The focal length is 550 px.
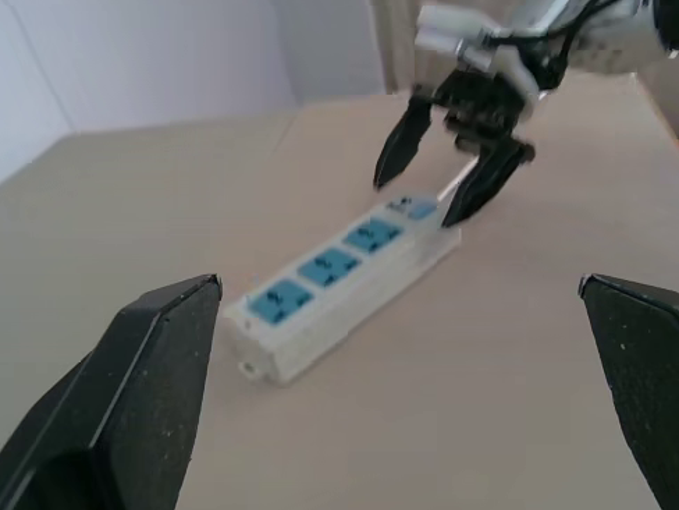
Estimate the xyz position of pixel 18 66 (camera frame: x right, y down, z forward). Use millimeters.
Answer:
(-463, -273, 780)

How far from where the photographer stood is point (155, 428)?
2.82 inches

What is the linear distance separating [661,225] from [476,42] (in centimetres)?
18.0

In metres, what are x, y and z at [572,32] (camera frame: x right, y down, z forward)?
(0.158, -0.151, 0.362)

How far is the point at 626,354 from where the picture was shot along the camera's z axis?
87 millimetres

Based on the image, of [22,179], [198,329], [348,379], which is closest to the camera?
[198,329]

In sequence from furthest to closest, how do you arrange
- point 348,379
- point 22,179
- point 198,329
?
1. point 22,179
2. point 348,379
3. point 198,329

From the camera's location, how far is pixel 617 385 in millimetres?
91

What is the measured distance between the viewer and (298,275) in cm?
36.8

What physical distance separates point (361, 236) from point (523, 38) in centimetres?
17.5

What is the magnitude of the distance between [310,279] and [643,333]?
0.286 metres

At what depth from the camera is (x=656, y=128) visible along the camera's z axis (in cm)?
49.1

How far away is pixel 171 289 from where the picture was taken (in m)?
0.091

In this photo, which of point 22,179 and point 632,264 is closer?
point 632,264

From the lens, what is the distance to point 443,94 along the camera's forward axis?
39.3 cm

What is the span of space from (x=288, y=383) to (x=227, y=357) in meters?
0.054

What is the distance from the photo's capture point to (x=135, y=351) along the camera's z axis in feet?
0.230

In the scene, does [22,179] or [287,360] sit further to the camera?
[22,179]

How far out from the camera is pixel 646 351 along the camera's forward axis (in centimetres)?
8.1

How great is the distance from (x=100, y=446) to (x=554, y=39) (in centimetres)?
39.3

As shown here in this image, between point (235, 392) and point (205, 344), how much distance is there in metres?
0.249

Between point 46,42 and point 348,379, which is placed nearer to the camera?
point 348,379

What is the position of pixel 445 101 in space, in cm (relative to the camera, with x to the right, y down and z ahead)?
(7.7, -11.1, 39.0)
